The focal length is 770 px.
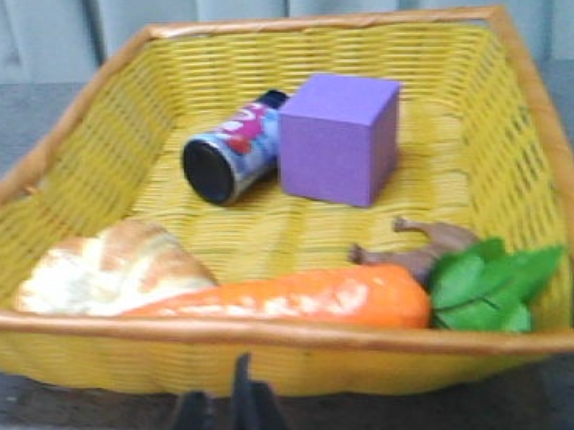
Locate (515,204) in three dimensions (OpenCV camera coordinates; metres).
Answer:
(0.114, -0.005, 0.401)

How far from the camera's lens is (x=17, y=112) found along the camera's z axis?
70.8 centimetres

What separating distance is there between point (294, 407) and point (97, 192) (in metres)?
0.216

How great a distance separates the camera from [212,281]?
0.349 m

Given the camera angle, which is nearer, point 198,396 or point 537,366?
point 198,396

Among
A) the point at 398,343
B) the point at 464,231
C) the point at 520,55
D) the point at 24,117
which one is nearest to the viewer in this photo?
the point at 398,343

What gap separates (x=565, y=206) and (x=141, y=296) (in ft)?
0.618

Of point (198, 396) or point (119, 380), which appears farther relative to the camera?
point (119, 380)

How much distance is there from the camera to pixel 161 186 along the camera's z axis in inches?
20.63

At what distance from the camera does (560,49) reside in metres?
0.731

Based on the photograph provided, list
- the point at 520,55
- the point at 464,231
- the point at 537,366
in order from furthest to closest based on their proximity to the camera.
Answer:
the point at 520,55
the point at 464,231
the point at 537,366

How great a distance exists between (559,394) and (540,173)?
108 mm

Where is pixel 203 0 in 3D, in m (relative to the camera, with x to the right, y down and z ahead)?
(-0.080, -0.204, 0.734)

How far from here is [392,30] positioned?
1.964 ft

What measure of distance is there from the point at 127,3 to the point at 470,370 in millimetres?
566

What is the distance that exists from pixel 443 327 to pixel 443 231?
0.093 meters

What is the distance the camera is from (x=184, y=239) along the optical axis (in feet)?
1.523

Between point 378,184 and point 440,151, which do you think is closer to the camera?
point 378,184

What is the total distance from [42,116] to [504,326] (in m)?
0.529

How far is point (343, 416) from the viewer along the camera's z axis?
329mm

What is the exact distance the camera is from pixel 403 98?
60.2 centimetres

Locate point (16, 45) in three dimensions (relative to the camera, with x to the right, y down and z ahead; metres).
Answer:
(-0.278, -0.174, 0.775)

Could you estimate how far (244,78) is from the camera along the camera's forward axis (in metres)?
0.611
